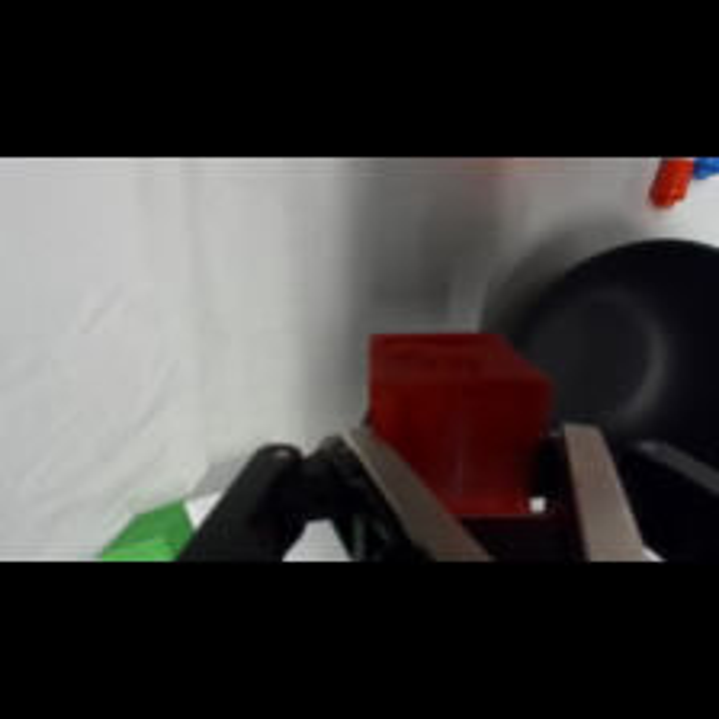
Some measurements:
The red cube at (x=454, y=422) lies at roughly 4.5 in from the camera.
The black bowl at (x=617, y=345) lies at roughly 11.4 in from the camera.
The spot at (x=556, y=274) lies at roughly 11.2 in from the camera.
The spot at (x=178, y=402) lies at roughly 12.3 in from the camera.
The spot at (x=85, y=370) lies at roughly 12.2 in from the camera.
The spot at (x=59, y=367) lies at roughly 12.2 in from the camera.
